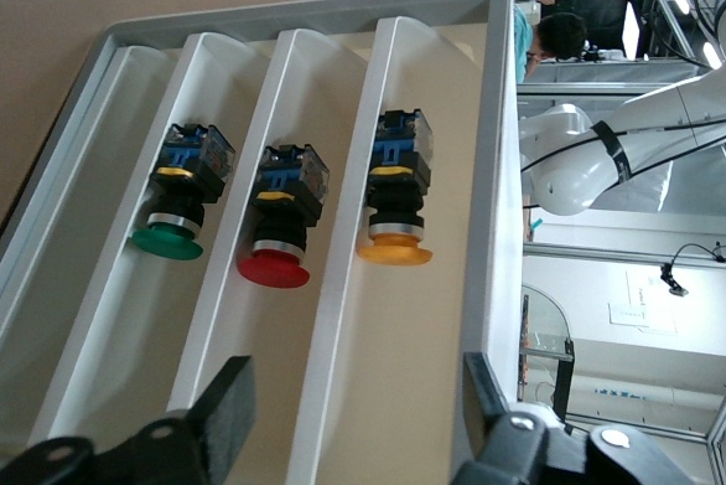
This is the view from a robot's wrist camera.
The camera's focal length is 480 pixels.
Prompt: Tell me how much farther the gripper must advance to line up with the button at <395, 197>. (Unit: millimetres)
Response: That'd be 92 millimetres.

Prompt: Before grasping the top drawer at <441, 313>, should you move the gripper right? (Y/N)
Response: Y

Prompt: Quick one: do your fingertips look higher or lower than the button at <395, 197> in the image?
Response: The fingertips are lower in the image.

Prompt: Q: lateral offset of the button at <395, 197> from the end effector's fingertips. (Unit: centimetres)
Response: 1.3 centimetres right or so.

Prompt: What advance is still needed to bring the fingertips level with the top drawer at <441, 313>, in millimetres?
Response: Around 72 millimetres to go.

